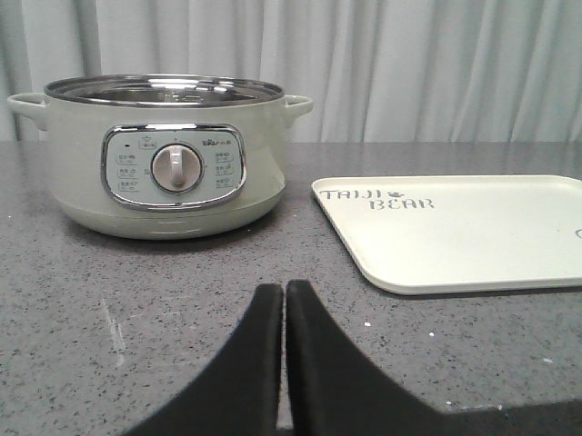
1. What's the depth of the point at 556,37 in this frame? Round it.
The camera is 87 cm from the point at 556,37.
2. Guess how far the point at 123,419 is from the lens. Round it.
It's 24 cm away.
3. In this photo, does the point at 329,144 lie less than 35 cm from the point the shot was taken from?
No
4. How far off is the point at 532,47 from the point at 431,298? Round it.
They're about 72 cm apart.
